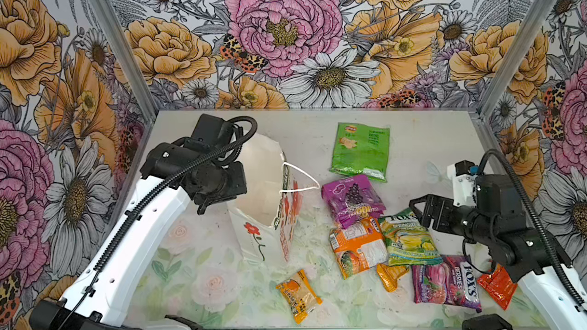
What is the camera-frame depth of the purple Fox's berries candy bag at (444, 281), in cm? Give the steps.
True size ≈ 15.3 cm
Opposite edges: (411, 281), (477, 281)
Size in the image = 477 − 411 = 66 px
Focal length ≈ 350 px
Distance = focal length × true size / size in the image = 350 × 15.3 / 66 = 81.1 cm
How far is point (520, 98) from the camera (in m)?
1.086
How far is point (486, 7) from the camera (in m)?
0.989
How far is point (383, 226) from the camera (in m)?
0.936
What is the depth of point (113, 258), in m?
0.421
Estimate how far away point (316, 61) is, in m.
1.113
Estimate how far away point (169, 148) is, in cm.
50.9
